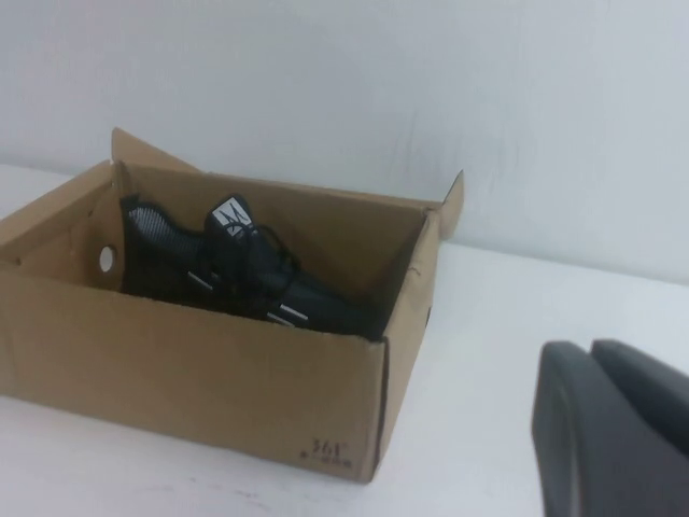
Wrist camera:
Query: When you look at this photo, can you tell me which of the two, the box seen at (183,366) or the shoe seen at (237,269), is positioned farther away from the camera that took it? Use a full sentence.
Result: Measured from the camera, the farther of the box seen at (183,366) and the shoe seen at (237,269) is the shoe.
Query: Of the surface at (79,220) and the surface at (81,453), which one is farther from the camera? Use a full sentence.
Result: In this photo, of the surface at (81,453) and the surface at (79,220), the more distant one is the surface at (79,220).
Query: What's nearer the camera in this picture, the surface at (269,145) or the surface at (134,251)? Use a full sentence.
Result: Of the surface at (269,145) and the surface at (134,251), the shallower in depth is the surface at (134,251).
Query: Depth to the surface at (498,183), please. Use a full sentence.
Result: The camera is separated from the surface at (498,183) by 72.6 centimeters.
Query: Looking at this photo, is the surface at (429,220) or the surface at (619,424) farther from where the picture was taken? Use a full sentence.
Result: In terms of distance to the camera, between the surface at (429,220) and the surface at (619,424) the larger belongs to the surface at (429,220).
Query: need distance the surface at (79,220) to the shoe seen at (237,269)
Use a full sentence.
Result: Measured in 3D, the distance from the surface at (79,220) to the shoe seen at (237,269) is 15.2 centimeters.
Query: What distance separates the surface at (429,220) from the box seen at (183,366)? Use a full sentence.
Result: Measured in 3D, the distance from the surface at (429,220) to the box seen at (183,366) is 22.8 centimeters.
